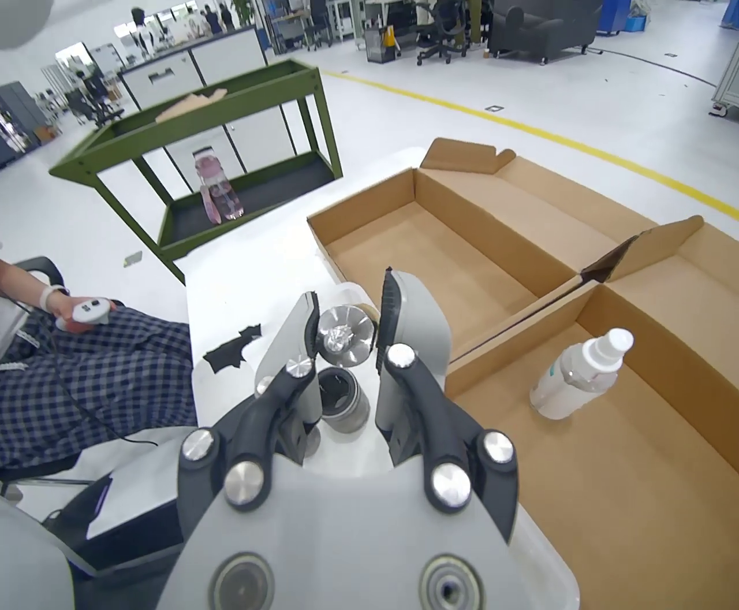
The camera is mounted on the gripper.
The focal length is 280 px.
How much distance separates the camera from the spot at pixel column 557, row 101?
2129 mm.

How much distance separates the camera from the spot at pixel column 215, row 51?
1356 mm.

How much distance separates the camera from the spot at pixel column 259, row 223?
597 mm.

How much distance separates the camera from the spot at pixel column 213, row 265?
545 mm.

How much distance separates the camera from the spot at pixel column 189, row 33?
4256 mm.

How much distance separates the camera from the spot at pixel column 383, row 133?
2263 mm.

